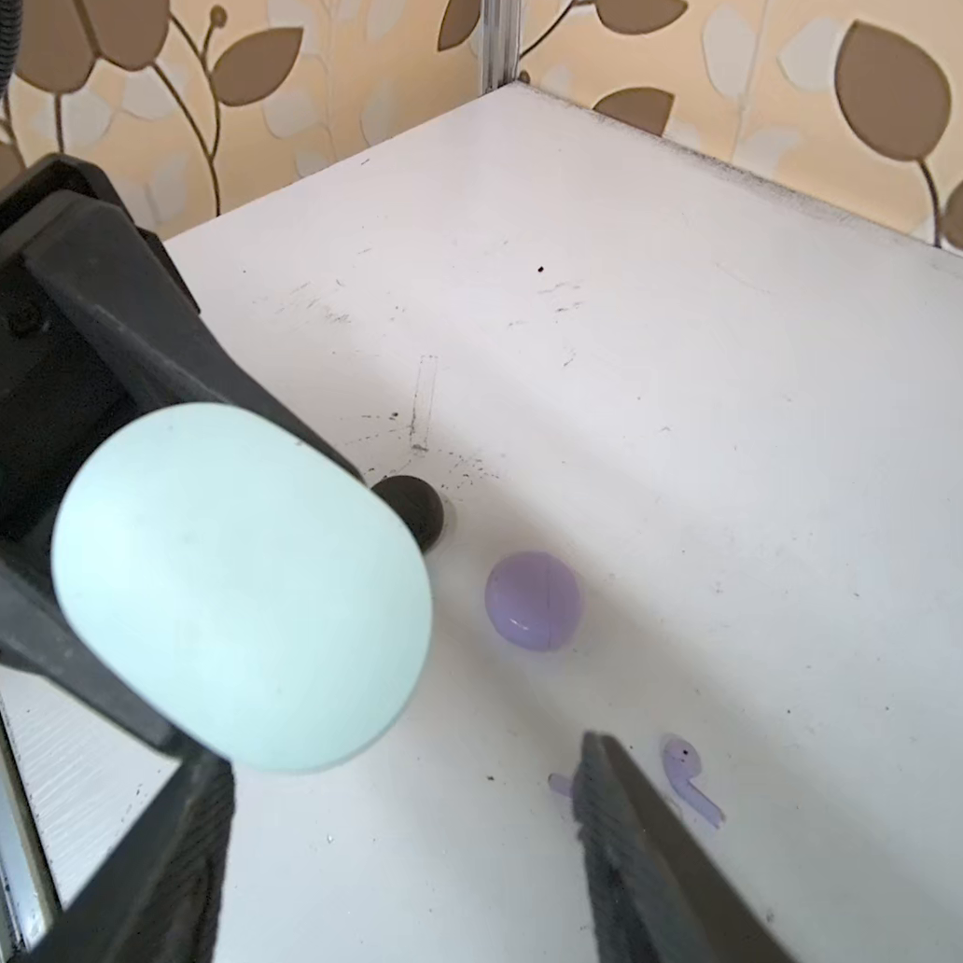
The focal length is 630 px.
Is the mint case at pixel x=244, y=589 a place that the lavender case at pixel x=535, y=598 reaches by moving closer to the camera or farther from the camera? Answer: closer
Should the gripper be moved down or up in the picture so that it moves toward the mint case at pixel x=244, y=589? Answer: up
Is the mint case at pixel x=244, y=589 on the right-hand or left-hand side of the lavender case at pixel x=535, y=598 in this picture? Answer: left
